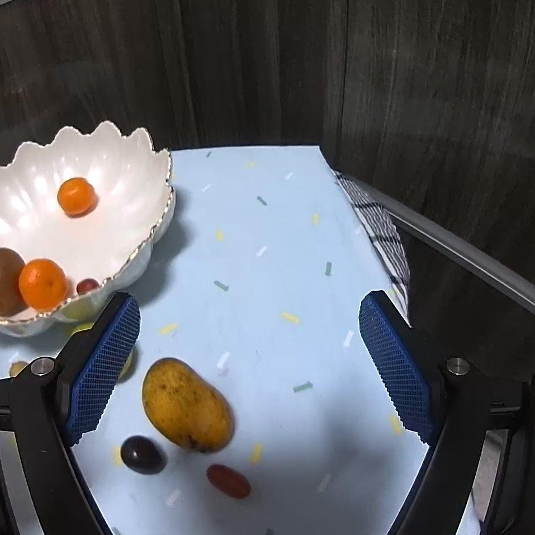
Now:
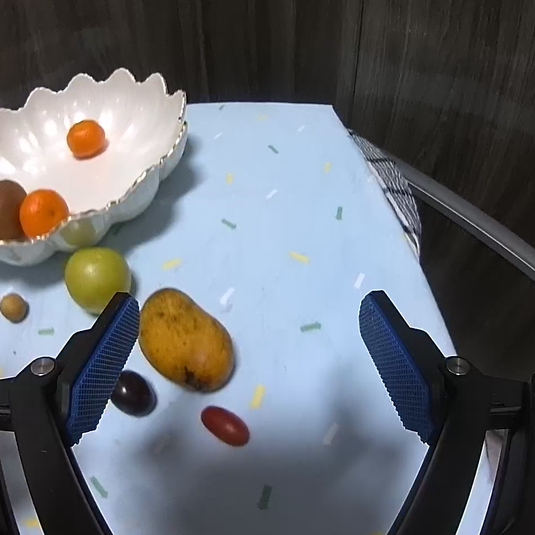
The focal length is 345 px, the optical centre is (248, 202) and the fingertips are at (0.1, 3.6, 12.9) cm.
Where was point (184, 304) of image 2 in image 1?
[184, 376]
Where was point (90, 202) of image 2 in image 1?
[85, 270]
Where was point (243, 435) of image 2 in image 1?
[245, 488]
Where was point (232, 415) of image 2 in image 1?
[233, 472]
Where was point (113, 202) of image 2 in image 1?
[108, 278]
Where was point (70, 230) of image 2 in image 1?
[70, 308]
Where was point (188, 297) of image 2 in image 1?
[187, 366]
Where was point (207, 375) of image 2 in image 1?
[210, 442]
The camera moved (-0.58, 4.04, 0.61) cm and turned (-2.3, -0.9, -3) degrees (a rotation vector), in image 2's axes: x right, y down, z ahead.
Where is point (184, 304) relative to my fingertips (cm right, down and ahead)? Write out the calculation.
Same point in image 1: (184, 376)
Lens distortion: too large to triangulate
Depth ≈ 20.2 cm
Right of the camera ≈ -3.9 cm
Down from the camera ≈ 6.3 cm
From the fingertips = (right, down, depth) − fingertips = (-3.9, 6.3, 20.2) − (0.1, 3.6, 12.9) = (-4.0, 2.7, 7.3) cm
Between the fingers? no
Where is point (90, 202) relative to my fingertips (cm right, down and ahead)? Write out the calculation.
Same point in image 1: (85, 270)
Lens distortion: too large to triangulate
Depth ≈ 30.7 cm
Right of the camera ≈ -15.2 cm
Down from the camera ≈ 0.0 cm
From the fingertips = (right, down, depth) − fingertips = (-15.2, 0.0, 30.7) − (0.1, 3.6, 12.9) = (-15.3, -3.6, 17.8) cm
Between the fingers? no
